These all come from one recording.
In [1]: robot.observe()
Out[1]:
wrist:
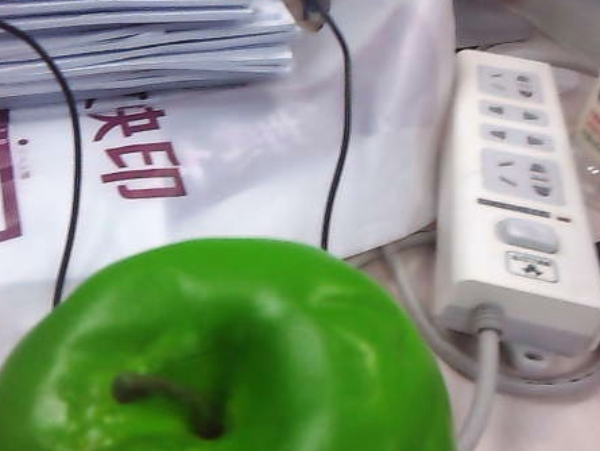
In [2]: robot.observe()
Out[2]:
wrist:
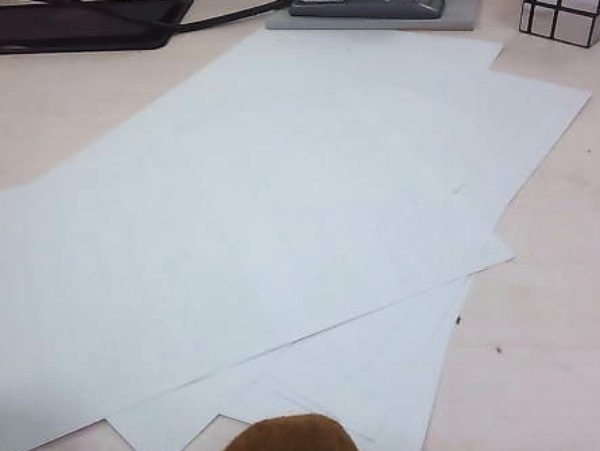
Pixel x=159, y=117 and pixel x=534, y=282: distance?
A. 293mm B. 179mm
A
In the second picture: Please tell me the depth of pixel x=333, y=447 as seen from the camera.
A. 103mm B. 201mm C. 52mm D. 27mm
B
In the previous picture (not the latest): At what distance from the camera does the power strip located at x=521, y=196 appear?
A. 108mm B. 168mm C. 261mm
C
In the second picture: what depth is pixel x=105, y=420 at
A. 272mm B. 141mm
A
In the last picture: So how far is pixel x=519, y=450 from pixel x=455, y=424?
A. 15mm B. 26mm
B
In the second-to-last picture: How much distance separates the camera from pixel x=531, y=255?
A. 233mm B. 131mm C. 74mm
A
